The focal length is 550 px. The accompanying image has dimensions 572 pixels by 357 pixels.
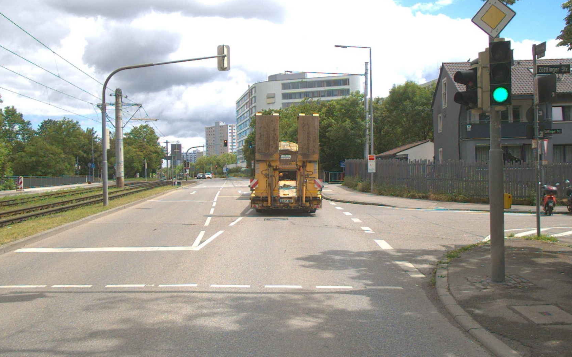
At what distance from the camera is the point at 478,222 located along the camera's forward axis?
17.6 meters

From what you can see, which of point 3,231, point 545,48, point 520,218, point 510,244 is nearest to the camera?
point 510,244

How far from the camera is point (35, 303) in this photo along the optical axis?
6.32 metres

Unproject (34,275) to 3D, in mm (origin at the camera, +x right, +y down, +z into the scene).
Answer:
(-3630, 1340, 7923)

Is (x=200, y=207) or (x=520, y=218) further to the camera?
(x=200, y=207)

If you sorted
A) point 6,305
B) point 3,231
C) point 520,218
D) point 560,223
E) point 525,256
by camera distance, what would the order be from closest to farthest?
point 6,305, point 525,256, point 3,231, point 560,223, point 520,218

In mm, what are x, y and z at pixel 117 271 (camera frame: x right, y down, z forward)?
(-2545, 1342, 8304)

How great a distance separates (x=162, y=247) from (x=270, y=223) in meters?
5.83

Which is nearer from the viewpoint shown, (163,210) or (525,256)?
(525,256)

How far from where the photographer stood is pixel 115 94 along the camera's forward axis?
4826cm

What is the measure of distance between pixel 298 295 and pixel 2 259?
571 centimetres

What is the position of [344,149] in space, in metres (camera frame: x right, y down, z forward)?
(5.91, -2.79, 54.93)

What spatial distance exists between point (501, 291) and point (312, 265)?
3100 millimetres

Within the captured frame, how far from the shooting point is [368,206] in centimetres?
2543

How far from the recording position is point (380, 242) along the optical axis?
12.1 meters

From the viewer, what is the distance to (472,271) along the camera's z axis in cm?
804

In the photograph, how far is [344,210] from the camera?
72.7 ft

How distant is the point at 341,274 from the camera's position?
826 cm

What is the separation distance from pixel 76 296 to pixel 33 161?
244 feet

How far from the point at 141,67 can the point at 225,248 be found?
13729 mm

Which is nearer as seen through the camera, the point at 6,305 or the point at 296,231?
the point at 6,305

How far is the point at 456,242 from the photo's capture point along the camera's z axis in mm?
12459

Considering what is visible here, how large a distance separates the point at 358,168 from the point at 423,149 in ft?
41.5
